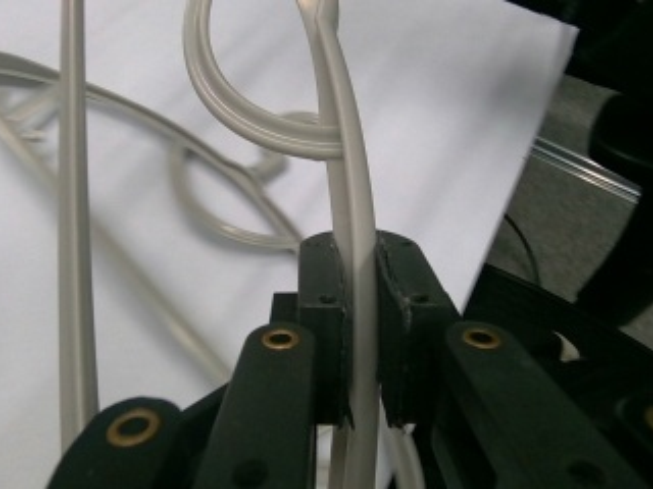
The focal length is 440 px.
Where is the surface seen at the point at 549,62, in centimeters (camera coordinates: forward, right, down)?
(41.2, 20.5, -16.8)

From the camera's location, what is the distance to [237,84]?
1.161ft

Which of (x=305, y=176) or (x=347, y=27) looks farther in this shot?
(x=347, y=27)

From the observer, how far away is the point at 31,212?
10.79 inches

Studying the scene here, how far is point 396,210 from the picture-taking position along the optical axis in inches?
12.11

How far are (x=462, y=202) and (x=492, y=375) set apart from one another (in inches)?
10.61

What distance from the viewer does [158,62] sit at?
357 mm

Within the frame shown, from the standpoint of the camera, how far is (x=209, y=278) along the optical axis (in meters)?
0.266

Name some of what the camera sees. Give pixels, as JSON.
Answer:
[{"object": "grey hanger", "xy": [352, 214]}]

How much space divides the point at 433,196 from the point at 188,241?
0.171 metres

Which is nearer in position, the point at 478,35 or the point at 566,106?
the point at 478,35

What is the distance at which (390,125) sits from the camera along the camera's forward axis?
1.146ft

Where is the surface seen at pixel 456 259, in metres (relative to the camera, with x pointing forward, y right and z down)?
(0.294, 0.085, 0.010)

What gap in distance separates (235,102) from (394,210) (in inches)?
8.13

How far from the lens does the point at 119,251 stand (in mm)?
268

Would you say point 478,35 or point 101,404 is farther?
point 478,35

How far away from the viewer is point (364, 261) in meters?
0.103

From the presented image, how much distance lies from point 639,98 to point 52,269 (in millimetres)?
452
